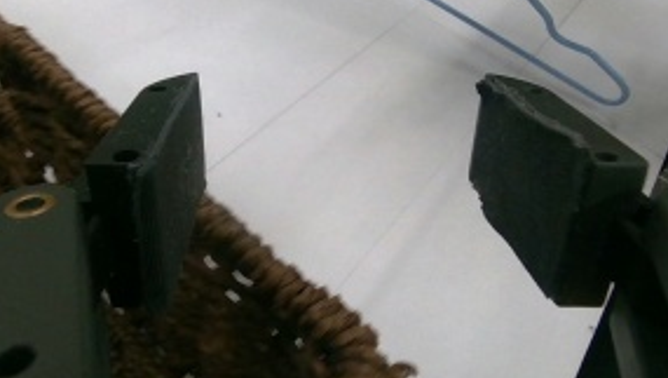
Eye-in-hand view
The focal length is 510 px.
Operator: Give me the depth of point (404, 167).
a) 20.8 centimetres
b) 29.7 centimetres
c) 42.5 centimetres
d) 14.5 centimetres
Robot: b) 29.7 centimetres
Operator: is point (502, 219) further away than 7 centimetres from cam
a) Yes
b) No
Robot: a) Yes
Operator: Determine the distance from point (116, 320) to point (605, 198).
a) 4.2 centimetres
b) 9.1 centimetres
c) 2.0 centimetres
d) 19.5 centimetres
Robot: d) 19.5 centimetres
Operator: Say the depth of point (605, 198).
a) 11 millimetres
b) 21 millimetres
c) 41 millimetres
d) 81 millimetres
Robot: d) 81 millimetres
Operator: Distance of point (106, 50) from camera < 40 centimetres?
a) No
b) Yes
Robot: b) Yes
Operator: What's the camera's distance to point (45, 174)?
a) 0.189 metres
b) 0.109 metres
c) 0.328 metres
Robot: a) 0.189 metres
